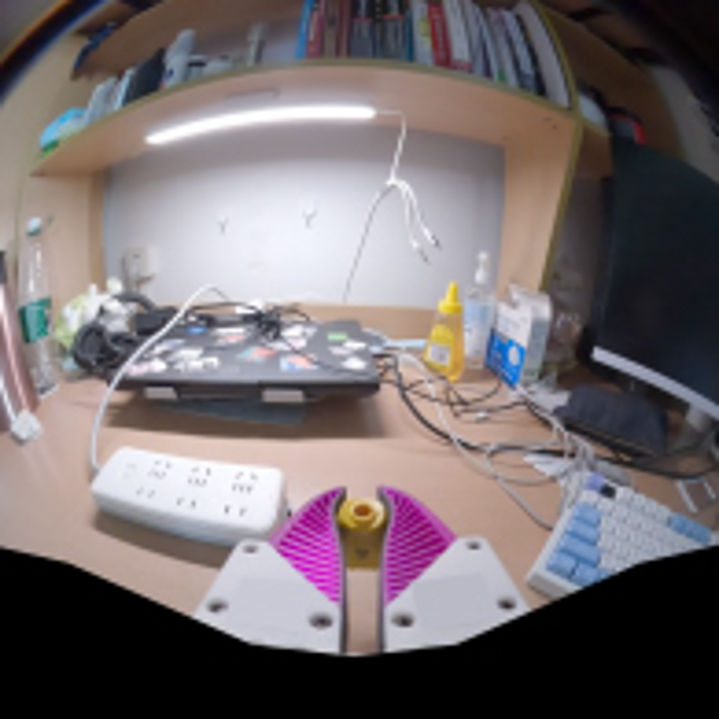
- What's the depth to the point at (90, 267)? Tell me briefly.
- Roughly 574 mm.
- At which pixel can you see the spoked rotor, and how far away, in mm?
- I can't see the spoked rotor here.
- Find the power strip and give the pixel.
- (186, 499)
